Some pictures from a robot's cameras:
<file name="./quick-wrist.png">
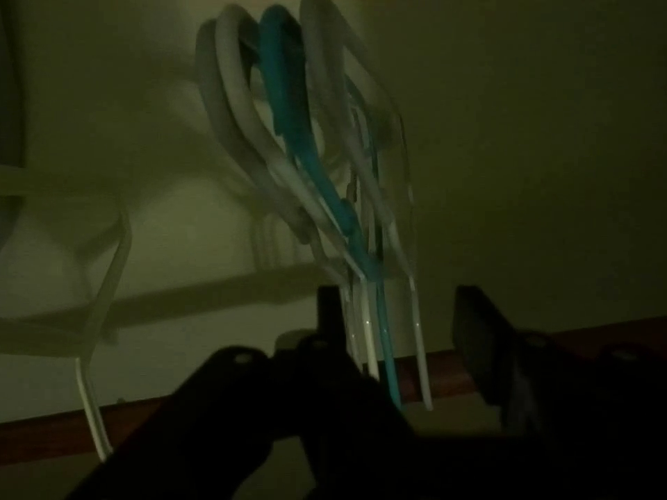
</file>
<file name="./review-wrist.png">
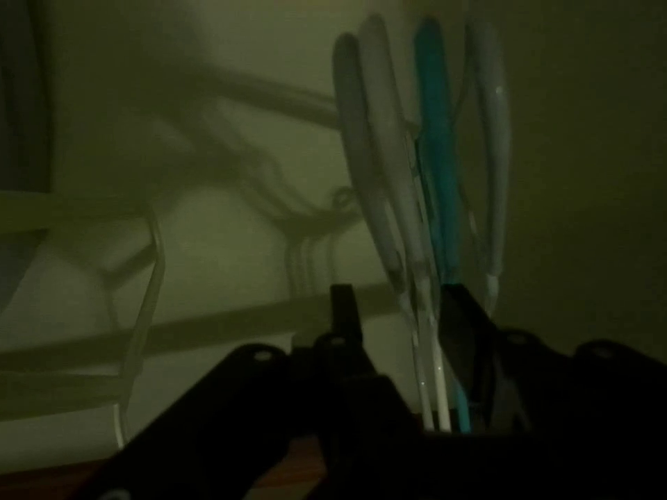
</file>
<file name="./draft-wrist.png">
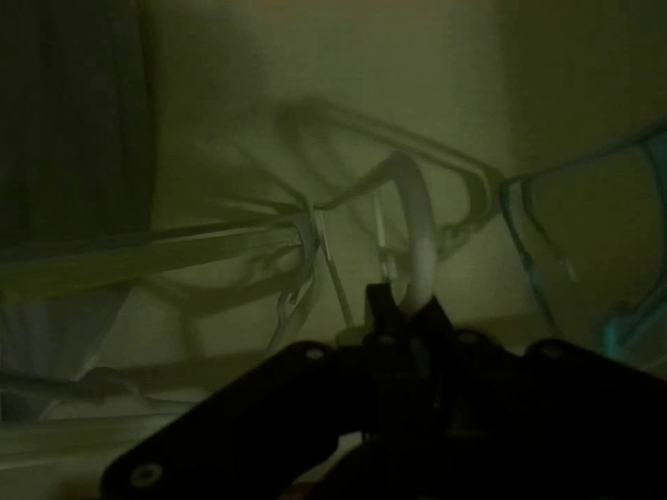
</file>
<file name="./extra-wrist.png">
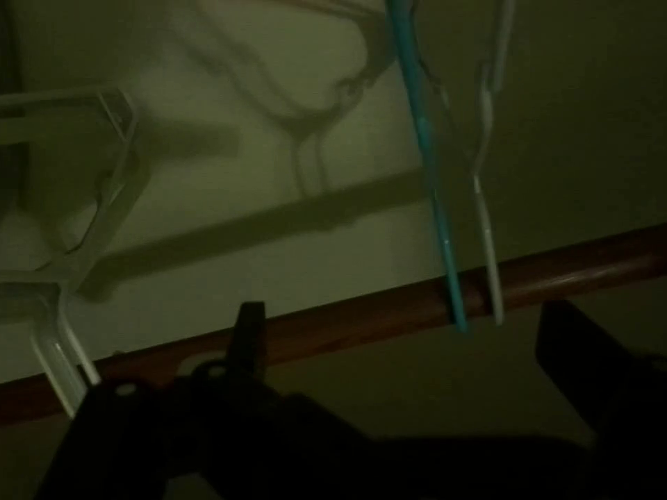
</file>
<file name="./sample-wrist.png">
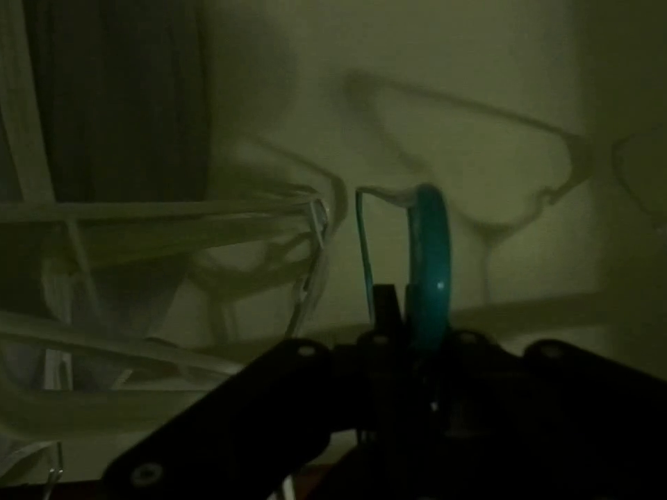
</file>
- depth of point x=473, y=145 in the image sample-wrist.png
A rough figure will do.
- 54 cm
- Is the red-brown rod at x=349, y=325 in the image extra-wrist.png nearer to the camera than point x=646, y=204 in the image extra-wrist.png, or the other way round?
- the red-brown rod at x=349, y=325 in the image extra-wrist.png
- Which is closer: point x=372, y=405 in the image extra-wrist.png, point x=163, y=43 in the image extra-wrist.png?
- point x=163, y=43 in the image extra-wrist.png
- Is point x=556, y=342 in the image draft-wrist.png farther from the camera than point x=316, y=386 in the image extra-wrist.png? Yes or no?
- no
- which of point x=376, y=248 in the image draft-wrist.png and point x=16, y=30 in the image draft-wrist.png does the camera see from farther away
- point x=376, y=248 in the image draft-wrist.png
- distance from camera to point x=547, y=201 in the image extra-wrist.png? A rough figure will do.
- 59 cm
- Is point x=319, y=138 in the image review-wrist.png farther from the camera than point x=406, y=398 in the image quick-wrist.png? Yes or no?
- yes
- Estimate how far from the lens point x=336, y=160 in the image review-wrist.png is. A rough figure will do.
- 56 cm
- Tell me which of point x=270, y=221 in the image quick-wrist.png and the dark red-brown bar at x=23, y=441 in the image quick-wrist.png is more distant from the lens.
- point x=270, y=221 in the image quick-wrist.png
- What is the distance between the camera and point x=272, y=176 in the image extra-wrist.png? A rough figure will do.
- 57 cm
